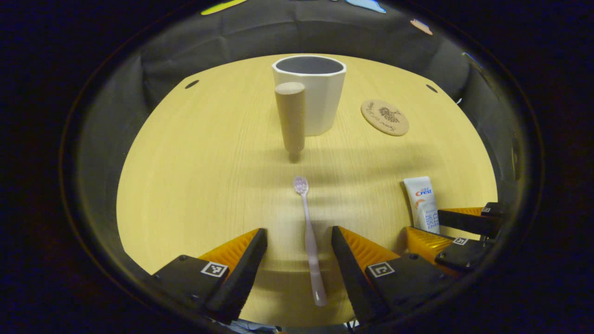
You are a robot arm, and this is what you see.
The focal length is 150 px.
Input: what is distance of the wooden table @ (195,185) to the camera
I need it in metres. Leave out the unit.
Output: 0.175
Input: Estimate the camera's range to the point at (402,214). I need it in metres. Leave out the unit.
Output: 0.149
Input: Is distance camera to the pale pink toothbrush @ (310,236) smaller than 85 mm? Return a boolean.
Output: False
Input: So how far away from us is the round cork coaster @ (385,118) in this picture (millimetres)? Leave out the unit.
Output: 208
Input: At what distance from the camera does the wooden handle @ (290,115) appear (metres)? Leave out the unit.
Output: 0.110
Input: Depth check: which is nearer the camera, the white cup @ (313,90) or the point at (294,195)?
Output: white cup @ (313,90)
